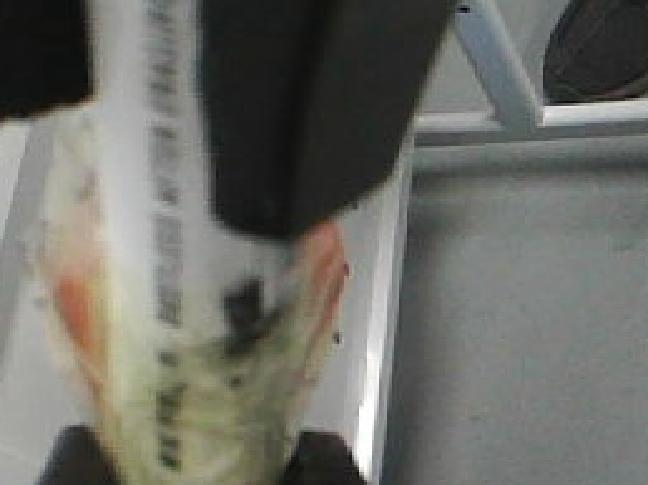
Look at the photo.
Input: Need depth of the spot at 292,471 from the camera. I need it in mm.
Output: 103 millimetres
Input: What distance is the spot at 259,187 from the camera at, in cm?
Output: 6.9 centimetres
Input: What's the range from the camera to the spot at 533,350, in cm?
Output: 109.3 centimetres
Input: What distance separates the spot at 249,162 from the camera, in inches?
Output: 2.7 inches
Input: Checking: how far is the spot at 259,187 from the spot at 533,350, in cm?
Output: 104.4 centimetres
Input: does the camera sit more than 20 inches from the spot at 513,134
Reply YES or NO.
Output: YES
